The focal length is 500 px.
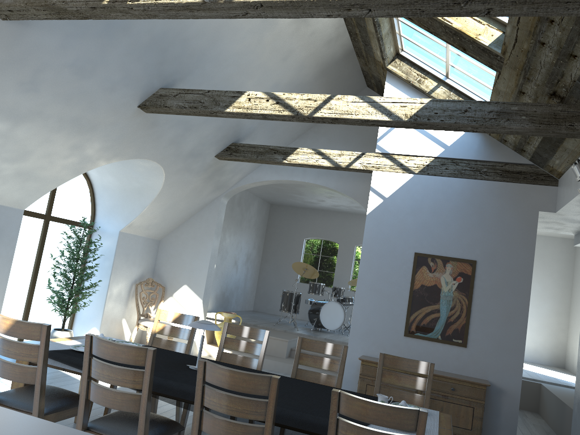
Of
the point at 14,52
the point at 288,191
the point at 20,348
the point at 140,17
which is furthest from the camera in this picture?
the point at 288,191

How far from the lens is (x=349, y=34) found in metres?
6.60

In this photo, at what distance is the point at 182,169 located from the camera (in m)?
7.22

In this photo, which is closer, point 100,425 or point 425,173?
point 100,425

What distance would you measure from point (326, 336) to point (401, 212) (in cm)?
420

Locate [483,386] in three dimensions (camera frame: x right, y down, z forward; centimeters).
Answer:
(215, 187, 556)

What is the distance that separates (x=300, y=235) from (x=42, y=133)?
900 centimetres

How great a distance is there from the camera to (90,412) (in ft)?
15.3

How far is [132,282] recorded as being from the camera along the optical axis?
8218 mm

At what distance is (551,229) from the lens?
23.0ft

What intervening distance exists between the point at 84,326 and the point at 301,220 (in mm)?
7042

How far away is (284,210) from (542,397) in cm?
776

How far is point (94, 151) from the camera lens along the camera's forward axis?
578cm

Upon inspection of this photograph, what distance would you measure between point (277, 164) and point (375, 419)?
17.0 ft

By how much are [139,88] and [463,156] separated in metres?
3.97

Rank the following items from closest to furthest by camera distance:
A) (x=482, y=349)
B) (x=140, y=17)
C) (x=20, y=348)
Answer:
(x=20, y=348)
(x=140, y=17)
(x=482, y=349)

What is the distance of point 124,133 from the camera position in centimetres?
580

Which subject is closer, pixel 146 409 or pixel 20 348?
pixel 146 409

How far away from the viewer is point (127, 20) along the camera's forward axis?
14.7 feet

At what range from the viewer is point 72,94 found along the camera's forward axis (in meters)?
4.86

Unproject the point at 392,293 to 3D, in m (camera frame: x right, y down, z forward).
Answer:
(1.29, 0.95, 6.33)

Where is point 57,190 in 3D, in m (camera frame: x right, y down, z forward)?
(-3.31, -0.39, 7.15)

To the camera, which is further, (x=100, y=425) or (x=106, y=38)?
(x=106, y=38)
